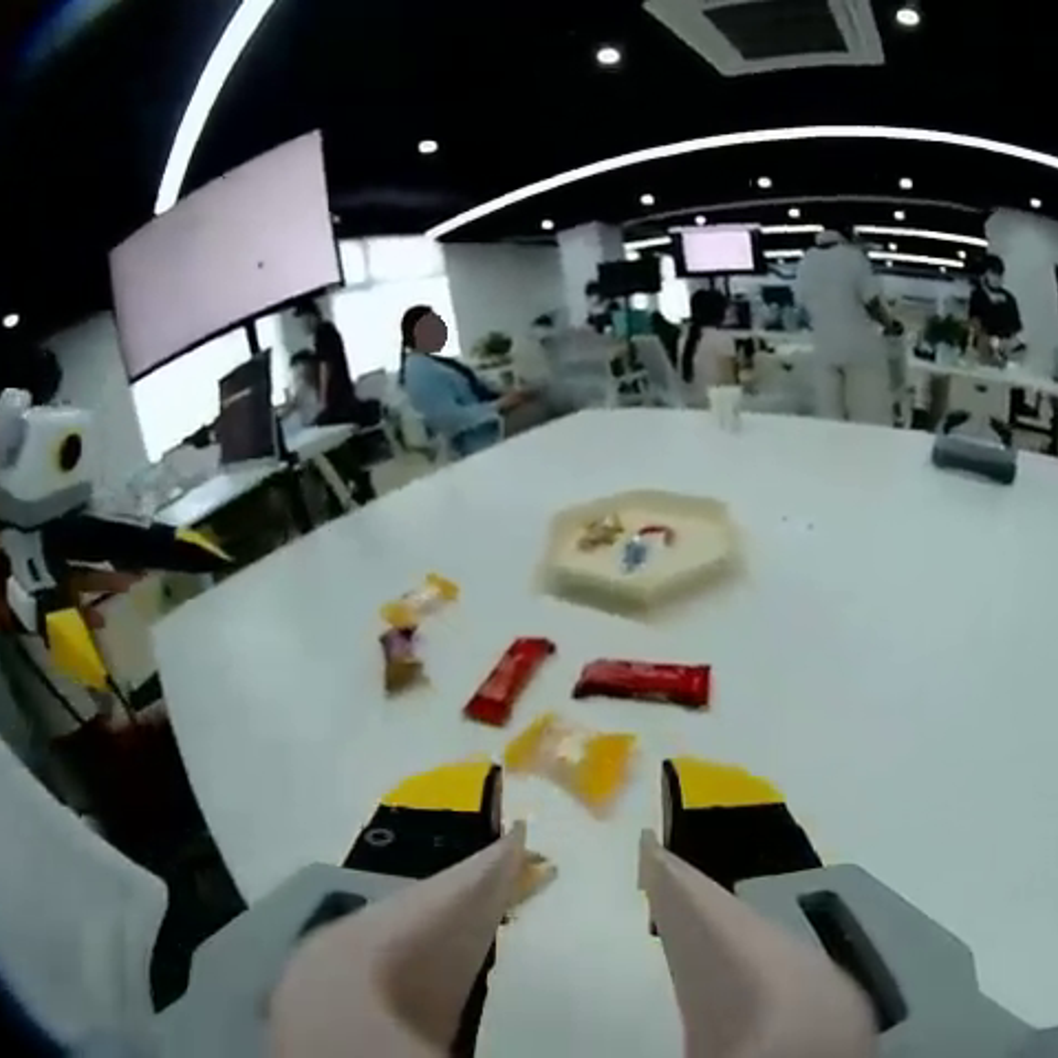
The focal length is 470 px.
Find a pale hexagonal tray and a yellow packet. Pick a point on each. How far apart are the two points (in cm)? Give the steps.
Pale hexagonal tray: pixel (686, 563), depth ≈ 44.0 cm
Yellow packet: pixel (587, 761), depth ≈ 24.7 cm
Gap in the image plane ≈ 14.4 cm
Depth gap = 44.0 - 24.7 = 19.3 cm
Total distance = √(gap in the image plane² + depth gap²) = √(14.4² + 19.3²) = 24.1 cm
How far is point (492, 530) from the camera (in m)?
0.606
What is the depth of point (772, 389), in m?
2.462
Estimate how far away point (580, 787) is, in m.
0.238
